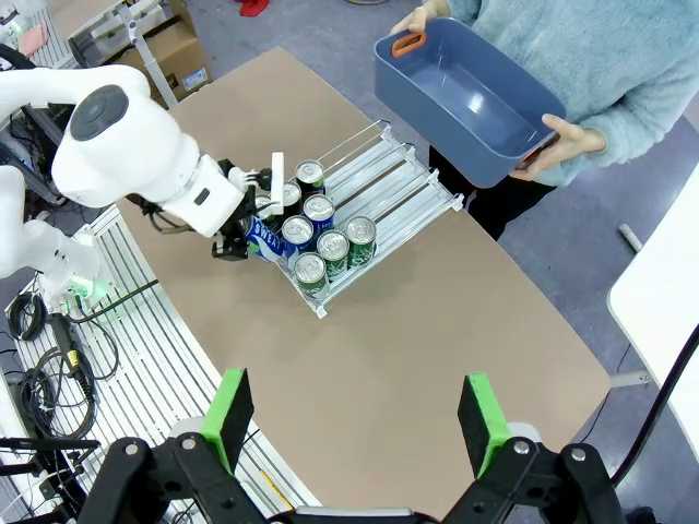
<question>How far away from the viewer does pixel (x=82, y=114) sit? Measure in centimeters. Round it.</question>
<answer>29 centimeters</answer>
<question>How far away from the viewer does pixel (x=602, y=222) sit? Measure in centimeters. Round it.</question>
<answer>180 centimeters</answer>
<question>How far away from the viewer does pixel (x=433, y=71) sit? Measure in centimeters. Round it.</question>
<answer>64 centimeters</answer>
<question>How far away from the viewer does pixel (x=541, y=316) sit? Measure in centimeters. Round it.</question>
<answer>73 centimeters</answer>
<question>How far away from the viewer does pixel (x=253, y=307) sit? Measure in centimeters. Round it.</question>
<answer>74 centimeters</answer>
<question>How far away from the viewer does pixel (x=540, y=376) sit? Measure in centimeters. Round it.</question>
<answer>69 centimeters</answer>
